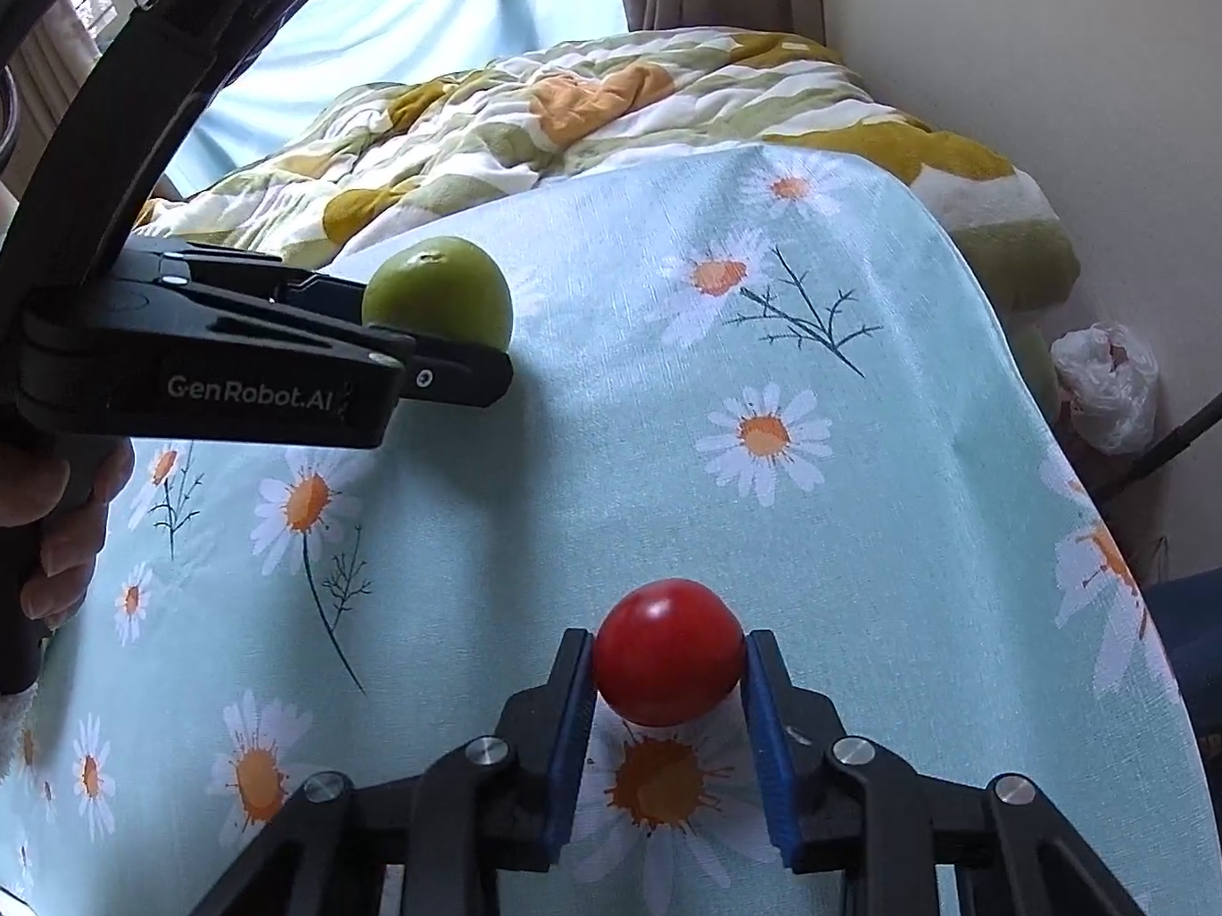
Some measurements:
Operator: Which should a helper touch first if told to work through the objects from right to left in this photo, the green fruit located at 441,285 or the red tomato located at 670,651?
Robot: the red tomato
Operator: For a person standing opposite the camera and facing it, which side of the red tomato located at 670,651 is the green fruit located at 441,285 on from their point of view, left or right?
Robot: right
